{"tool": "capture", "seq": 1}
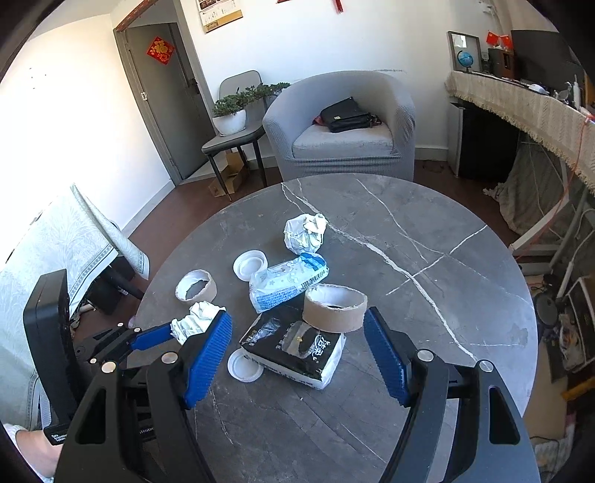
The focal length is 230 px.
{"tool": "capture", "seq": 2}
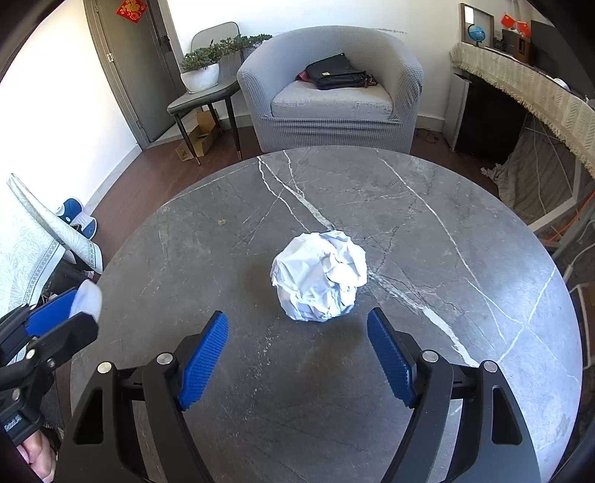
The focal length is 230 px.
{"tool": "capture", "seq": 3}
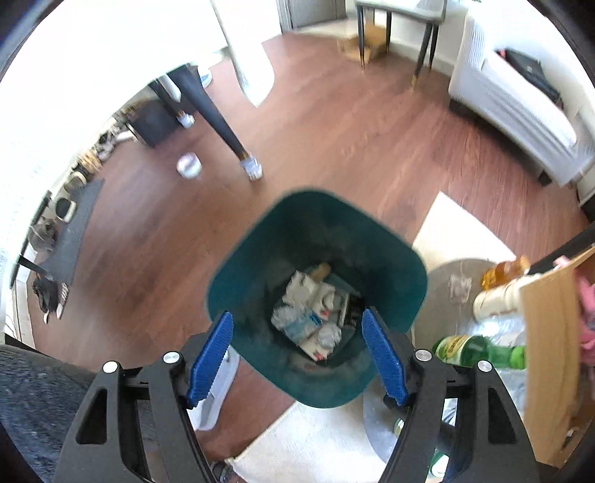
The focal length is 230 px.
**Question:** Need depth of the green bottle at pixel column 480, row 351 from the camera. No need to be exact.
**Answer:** Approximately 21 centimetres.

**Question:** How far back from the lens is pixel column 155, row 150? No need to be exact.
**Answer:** Approximately 81 centimetres.

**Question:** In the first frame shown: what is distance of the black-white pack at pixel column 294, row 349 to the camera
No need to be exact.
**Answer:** Approximately 16 centimetres.

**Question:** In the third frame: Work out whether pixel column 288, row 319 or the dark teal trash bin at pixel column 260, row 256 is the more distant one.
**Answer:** Pixel column 288, row 319.

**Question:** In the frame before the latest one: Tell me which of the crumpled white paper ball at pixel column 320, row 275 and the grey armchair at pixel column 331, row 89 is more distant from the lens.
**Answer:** The grey armchair.

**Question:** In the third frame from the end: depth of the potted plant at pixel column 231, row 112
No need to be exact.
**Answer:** Approximately 109 centimetres.

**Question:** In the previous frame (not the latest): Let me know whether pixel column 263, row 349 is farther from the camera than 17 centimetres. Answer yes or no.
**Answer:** No.

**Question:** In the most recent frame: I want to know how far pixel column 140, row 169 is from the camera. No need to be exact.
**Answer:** Approximately 78 centimetres.

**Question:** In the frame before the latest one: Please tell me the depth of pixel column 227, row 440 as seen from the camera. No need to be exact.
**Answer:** Approximately 9 centimetres.

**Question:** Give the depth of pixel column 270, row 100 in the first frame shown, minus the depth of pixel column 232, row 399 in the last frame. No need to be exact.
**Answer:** 83 centimetres.

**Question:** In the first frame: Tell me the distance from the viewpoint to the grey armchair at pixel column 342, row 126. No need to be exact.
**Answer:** Approximately 101 centimetres.

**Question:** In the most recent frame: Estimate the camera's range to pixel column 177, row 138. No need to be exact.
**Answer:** Approximately 82 centimetres.

